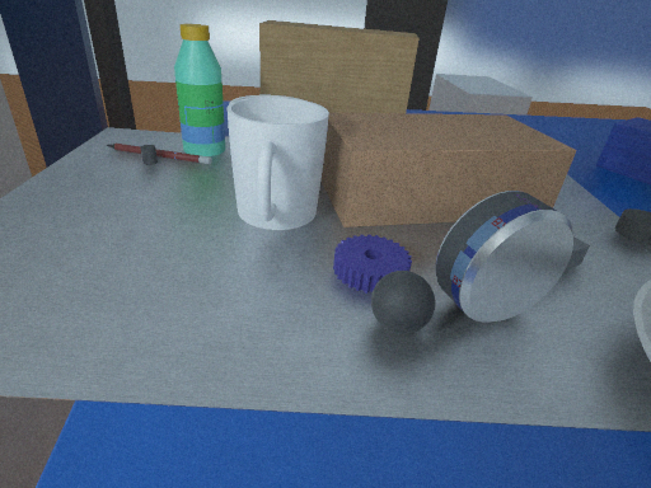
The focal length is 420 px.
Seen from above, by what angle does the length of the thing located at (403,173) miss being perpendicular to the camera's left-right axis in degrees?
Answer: around 75 deg
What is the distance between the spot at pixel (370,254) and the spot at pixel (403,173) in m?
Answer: around 0.08 m
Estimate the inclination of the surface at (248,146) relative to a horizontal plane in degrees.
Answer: around 88 deg
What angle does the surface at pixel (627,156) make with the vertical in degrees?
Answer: around 0 deg
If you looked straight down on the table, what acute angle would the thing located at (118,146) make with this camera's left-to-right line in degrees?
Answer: around 12 deg
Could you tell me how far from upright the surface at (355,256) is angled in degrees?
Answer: around 90 deg
